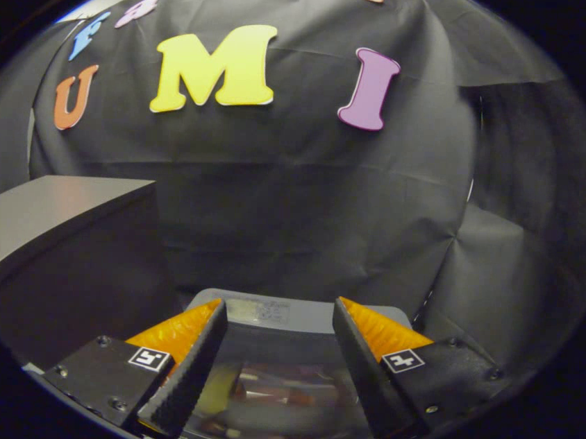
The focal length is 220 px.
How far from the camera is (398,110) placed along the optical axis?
511 millimetres

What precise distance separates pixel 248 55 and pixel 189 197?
0.522 m

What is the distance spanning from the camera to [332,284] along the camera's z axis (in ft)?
2.641

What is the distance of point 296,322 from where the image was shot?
28.0 cm

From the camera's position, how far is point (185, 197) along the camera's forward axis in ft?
2.129

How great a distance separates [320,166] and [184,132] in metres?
0.412

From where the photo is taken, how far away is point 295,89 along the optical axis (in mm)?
496

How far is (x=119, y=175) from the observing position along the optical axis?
1.930 feet

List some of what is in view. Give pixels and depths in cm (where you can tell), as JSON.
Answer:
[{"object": "grey cabinet", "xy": [43, 219]}, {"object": "washing machine", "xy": [279, 311], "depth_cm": 30.2}]

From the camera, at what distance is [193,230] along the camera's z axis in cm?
71.7

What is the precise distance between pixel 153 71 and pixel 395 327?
32.02 inches

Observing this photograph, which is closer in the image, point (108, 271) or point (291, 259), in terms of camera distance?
point (108, 271)

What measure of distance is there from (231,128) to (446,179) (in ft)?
2.004

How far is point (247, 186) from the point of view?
64.2 centimetres

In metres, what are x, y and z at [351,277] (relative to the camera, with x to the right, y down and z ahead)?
(0.212, 0.237, 0.761)

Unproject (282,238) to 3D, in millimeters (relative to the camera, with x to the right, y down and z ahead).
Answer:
(-33, 74, 742)

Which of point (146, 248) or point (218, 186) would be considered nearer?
point (146, 248)

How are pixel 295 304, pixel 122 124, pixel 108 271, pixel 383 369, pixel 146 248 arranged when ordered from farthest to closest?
pixel 122 124 > pixel 295 304 > pixel 146 248 > pixel 108 271 > pixel 383 369
